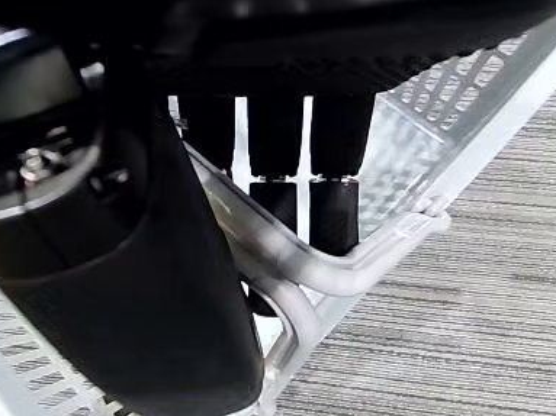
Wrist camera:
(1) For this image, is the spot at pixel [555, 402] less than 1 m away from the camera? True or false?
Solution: True.
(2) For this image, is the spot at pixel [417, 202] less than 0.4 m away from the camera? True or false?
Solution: True.
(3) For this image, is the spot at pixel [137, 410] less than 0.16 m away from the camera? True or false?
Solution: True.
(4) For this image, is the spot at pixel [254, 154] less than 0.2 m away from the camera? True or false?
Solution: True.
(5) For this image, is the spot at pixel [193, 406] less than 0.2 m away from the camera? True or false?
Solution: True.
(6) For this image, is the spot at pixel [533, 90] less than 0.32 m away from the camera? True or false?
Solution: True.
